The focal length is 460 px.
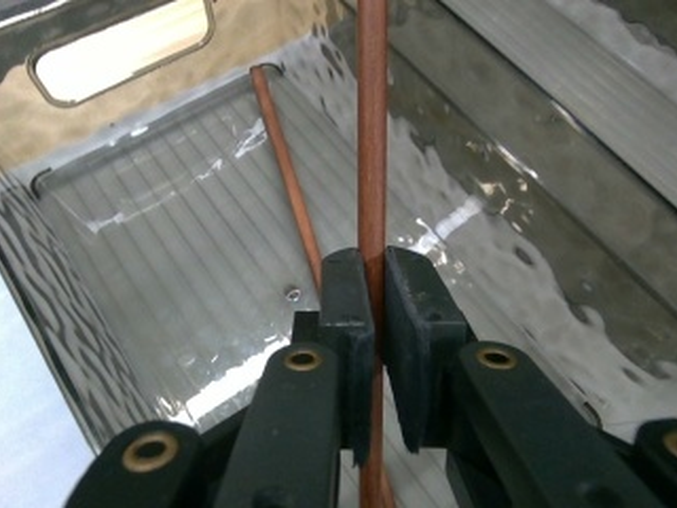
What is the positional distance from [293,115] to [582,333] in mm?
179

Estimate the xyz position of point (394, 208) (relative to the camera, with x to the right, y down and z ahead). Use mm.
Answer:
(28, -23, 234)

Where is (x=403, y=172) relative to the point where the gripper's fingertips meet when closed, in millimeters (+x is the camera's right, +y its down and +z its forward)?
(22, -47, 107)

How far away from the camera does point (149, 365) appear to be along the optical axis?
0.19 metres

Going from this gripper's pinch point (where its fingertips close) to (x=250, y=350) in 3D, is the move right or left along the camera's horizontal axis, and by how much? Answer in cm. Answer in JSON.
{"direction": "left", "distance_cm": 4.7}

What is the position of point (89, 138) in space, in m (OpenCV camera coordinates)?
(-0.128, -0.059, 0.234)

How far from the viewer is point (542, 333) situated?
19.9cm

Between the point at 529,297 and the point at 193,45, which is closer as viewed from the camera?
the point at 529,297

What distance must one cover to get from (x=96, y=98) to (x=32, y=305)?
133 millimetres

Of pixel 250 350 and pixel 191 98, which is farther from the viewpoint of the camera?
pixel 191 98

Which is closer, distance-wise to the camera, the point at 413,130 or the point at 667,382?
the point at 667,382

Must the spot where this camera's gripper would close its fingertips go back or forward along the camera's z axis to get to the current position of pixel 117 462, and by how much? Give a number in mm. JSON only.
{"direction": "back", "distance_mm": 60}

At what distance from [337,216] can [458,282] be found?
0.07 m

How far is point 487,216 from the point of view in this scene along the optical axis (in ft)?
0.61

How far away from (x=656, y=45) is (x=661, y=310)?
0.713ft

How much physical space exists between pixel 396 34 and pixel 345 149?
61 millimetres

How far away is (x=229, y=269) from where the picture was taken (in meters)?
0.21

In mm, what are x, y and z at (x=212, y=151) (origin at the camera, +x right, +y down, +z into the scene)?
(-67, -54, 243)

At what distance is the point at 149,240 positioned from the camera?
218mm

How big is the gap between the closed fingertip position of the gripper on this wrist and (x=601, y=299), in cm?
9.4

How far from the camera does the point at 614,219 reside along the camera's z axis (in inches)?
6.80

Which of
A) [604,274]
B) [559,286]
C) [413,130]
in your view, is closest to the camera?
[604,274]

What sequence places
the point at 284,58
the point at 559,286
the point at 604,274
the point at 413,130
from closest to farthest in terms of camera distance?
the point at 604,274 < the point at 559,286 < the point at 413,130 < the point at 284,58

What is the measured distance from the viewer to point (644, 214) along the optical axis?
161 mm

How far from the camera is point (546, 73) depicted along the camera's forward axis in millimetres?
282

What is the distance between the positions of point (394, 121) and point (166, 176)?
0.12 meters

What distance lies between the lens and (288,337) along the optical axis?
0.20m
